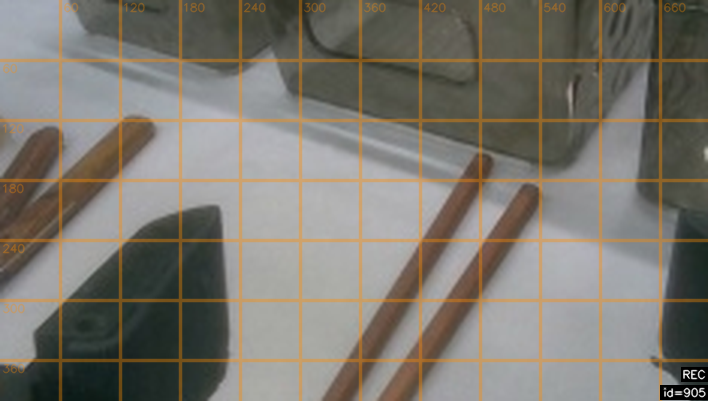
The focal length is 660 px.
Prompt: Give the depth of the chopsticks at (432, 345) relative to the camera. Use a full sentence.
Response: The chopsticks at (432, 345) sits 0.199 metres from the camera.

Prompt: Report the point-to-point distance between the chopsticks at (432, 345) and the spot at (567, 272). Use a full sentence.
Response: The actual distance between the chopsticks at (432, 345) and the spot at (567, 272) is close to 0.053 metres.

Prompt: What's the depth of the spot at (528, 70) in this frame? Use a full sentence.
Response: The distance from the camera to the spot at (528, 70) is 0.224 metres.

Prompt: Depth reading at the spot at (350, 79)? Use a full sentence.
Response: The camera is separated from the spot at (350, 79) by 0.287 metres.

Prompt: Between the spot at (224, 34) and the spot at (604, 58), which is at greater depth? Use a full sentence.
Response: Between the spot at (604, 58) and the spot at (224, 34), the one that lies farther from the camera is the spot at (224, 34).

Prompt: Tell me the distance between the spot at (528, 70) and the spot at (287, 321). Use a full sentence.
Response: The distance of the spot at (528, 70) from the spot at (287, 321) is about 0.119 metres.

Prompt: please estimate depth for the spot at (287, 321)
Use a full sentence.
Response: The spot at (287, 321) appears at a camera distance of 0.223 metres.

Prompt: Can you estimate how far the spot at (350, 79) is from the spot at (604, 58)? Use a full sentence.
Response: The spot at (604, 58) and the spot at (350, 79) are 0.106 metres apart.

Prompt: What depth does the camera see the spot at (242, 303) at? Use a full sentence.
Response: The distance between the lens and the spot at (242, 303) is 0.233 metres.

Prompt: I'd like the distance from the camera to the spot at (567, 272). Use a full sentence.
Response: From the lens, the spot at (567, 272) is about 0.213 metres away.

